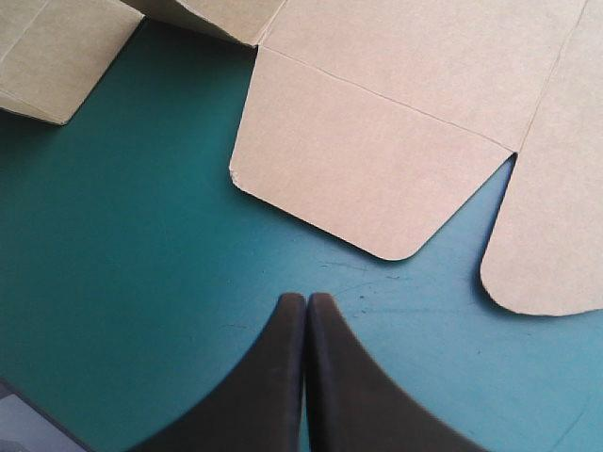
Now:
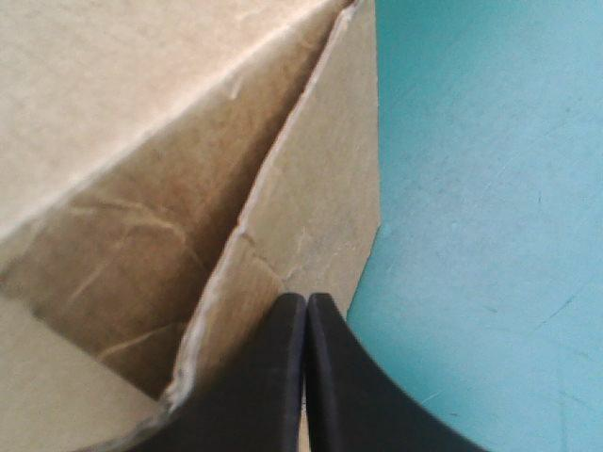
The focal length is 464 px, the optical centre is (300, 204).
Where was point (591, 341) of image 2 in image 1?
[580, 77]
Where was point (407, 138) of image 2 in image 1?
out of view
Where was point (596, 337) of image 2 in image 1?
[583, 74]
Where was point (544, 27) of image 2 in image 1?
out of view
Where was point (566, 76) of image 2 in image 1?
out of view
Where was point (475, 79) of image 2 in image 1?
out of view
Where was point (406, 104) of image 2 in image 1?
out of view
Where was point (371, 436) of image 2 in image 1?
on the gripper
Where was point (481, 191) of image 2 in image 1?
out of view
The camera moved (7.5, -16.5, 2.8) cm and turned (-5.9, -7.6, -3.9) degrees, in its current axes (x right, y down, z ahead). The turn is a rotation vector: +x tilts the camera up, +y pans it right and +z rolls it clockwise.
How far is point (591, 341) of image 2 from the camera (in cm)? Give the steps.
In image 1: (580, 77)
Lens distortion: small
Corrected for the turn = (580, 77) rotated by (5.9, 7.6, 3.9) degrees = (695, 33)
Disparity in y = 33 - 341 = -308 px
Pixels from centre = 33 - 204 = -171 px
Depth = (focal length * move down - pixels from centre * move ahead) / disparity = (464 * (-16.5) - (-171) * 2.8) / (-308) = (-7656 - (-478.8)) / (-308) = -7177.2 / (-308) = 23.3 cm
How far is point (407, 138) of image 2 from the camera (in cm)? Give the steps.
In image 1: out of view, so can't triangulate
Estimated depth ~ 28.1 cm
